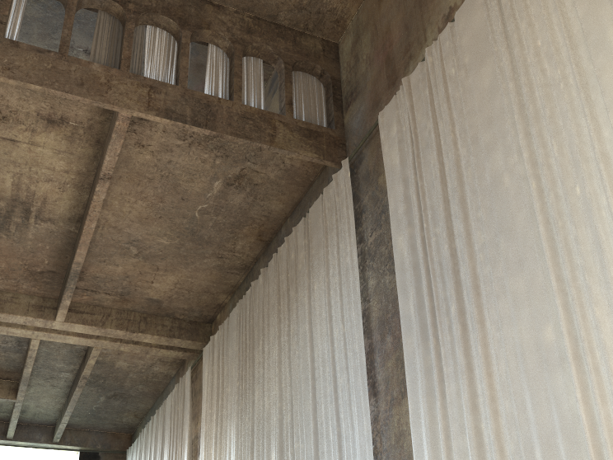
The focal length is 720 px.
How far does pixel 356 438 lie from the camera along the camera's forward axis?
30.3ft

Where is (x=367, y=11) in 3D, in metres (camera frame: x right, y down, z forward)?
(1.00, -3.59, 12.35)

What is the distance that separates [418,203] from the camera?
29.5 feet

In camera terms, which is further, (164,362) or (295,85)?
(164,362)

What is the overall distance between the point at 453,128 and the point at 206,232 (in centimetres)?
680

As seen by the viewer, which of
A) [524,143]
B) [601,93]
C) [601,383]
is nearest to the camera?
[601,383]

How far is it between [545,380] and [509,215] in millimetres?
1772

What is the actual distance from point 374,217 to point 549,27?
12.7 ft

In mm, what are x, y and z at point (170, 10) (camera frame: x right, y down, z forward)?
(-2171, -3493, 11953)

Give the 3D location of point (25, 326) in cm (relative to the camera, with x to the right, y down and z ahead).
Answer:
(-640, 219, 1636)

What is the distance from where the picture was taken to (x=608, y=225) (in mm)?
6060

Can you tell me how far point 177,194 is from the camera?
1318 centimetres

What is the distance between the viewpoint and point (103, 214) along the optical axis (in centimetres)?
1362

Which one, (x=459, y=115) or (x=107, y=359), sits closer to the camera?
(x=459, y=115)

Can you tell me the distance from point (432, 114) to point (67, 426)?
1902 centimetres

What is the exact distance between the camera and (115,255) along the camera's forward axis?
14813 millimetres

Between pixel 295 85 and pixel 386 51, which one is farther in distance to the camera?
pixel 295 85

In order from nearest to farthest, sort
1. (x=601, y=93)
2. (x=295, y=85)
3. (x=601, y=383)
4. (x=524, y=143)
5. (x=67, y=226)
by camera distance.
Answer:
1. (x=601, y=383)
2. (x=601, y=93)
3. (x=524, y=143)
4. (x=295, y=85)
5. (x=67, y=226)

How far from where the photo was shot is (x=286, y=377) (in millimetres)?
11933

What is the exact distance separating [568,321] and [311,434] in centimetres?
545

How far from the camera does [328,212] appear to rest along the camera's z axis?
38.5 feet

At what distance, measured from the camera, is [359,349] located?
9.71m

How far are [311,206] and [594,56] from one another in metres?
6.85
